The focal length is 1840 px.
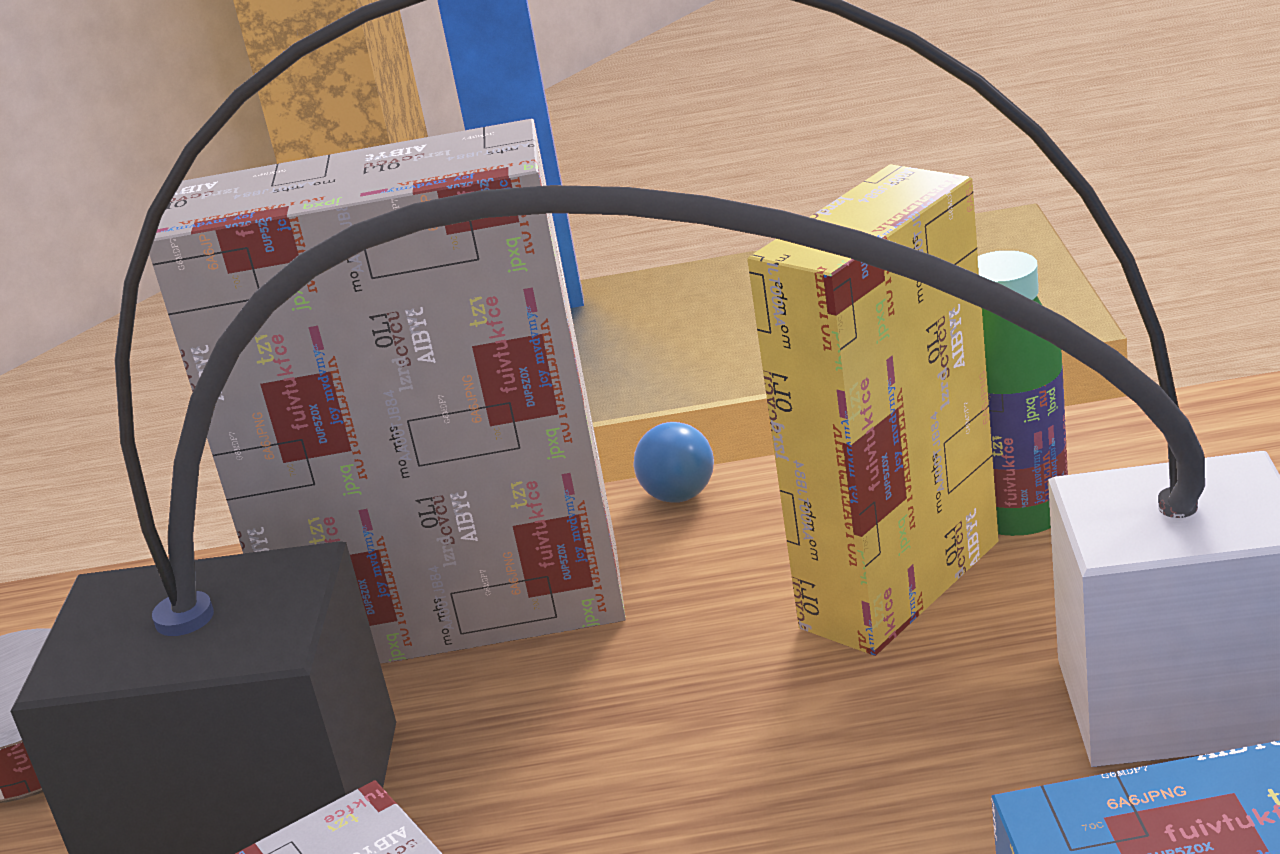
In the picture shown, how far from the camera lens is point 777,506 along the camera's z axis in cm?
88.4

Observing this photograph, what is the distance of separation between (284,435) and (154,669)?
12.6 cm

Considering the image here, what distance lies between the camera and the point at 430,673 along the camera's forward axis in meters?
0.810

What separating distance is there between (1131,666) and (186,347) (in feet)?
1.270

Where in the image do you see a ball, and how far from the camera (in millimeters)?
(673, 462), 877 millimeters

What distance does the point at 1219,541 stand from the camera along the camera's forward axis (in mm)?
649

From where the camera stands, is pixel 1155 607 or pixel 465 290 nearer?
pixel 1155 607

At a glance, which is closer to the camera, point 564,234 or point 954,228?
point 954,228

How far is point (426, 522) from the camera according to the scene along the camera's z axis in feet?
2.585

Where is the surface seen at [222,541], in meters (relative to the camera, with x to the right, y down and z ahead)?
(-0.575, 0.158, 2.528)

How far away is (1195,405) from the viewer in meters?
0.905

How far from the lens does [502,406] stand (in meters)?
0.764

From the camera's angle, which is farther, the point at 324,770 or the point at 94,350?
the point at 94,350

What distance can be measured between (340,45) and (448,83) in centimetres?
73.7

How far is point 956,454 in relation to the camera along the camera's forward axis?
30.82 inches

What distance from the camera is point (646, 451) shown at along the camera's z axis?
0.884 metres

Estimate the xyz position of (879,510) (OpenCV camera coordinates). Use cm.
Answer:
(9.7, 3.4, 74.6)

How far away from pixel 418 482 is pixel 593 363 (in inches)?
55.85
